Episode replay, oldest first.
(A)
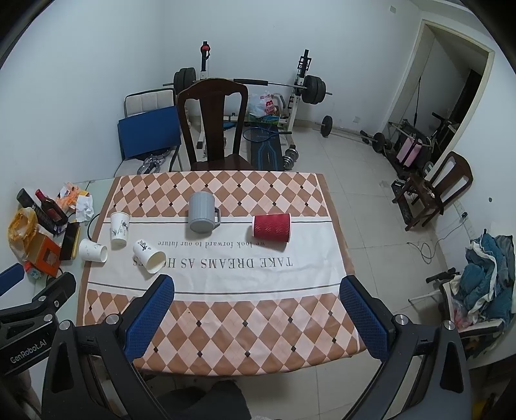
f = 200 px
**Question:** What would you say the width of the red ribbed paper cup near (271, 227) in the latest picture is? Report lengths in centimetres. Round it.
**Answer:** For the red ribbed paper cup near (271, 227) in the latest picture, the width is 11 centimeters.

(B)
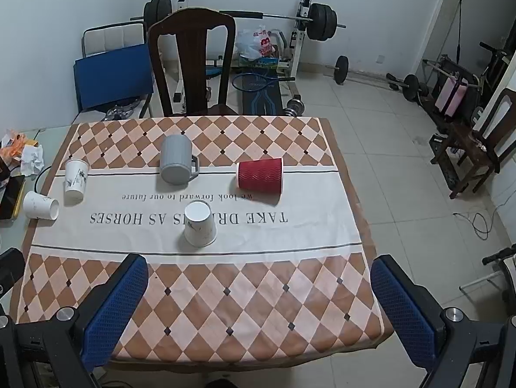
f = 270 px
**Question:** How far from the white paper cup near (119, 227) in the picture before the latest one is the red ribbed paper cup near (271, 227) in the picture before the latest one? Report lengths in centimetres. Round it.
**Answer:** As the crow flies, the red ribbed paper cup near (271, 227) in the picture before the latest one to the white paper cup near (119, 227) in the picture before the latest one is 47 centimeters.

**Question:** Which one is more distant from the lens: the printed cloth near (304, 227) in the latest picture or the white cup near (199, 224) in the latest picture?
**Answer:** As for the printed cloth near (304, 227) in the latest picture and the white cup near (199, 224) in the latest picture, the farther away is the printed cloth.

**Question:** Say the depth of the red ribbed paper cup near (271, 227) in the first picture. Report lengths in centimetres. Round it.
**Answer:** The distance between the lens and the red ribbed paper cup near (271, 227) in the first picture is 56 centimeters.

